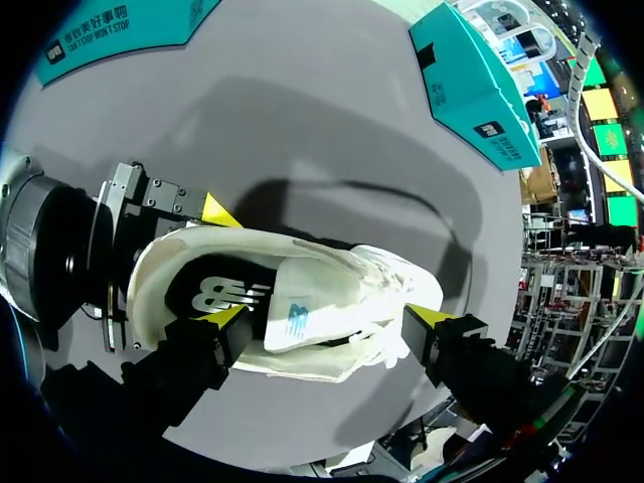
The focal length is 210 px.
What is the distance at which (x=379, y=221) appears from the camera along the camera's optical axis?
245 millimetres

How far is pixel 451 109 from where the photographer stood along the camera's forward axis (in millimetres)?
265

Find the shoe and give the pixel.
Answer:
[351,272]

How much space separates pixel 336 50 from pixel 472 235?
0.398 metres

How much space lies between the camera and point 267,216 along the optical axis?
0.636 ft

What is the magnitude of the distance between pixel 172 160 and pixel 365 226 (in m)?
0.215

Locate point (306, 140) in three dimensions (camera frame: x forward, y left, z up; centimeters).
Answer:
(21.0, 2.1, 9.6)

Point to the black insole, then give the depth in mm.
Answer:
(216, 291), 135 mm

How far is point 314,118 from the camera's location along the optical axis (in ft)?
0.702

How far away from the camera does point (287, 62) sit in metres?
0.199

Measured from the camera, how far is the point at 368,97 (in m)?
0.246

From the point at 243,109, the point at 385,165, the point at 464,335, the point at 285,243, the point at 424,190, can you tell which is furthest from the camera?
the point at 424,190

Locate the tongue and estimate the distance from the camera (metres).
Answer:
(302,319), 0.120 metres

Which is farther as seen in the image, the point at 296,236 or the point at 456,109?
the point at 456,109

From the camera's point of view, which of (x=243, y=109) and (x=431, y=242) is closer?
(x=243, y=109)

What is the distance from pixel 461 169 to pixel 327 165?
280 mm

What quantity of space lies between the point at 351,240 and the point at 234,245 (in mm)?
145

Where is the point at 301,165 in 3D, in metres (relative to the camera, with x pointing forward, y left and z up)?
(0.208, 0.025, 0.067)

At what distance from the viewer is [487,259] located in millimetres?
378

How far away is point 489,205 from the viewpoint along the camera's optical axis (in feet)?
1.266
